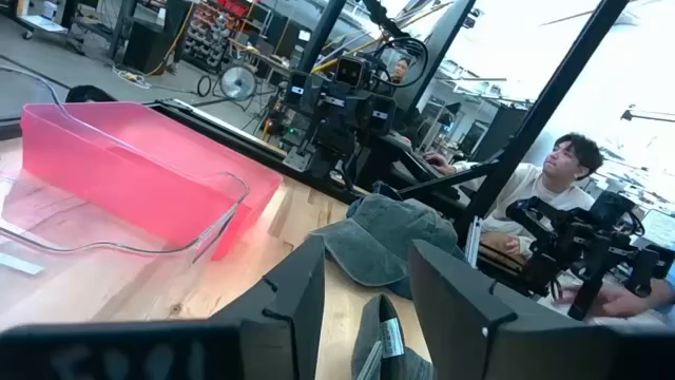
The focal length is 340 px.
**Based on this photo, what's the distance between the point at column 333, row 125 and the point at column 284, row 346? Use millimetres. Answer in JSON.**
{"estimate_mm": 531}

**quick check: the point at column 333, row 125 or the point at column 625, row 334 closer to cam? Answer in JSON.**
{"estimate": "point at column 625, row 334"}

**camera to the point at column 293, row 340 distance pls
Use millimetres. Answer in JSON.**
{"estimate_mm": 60}

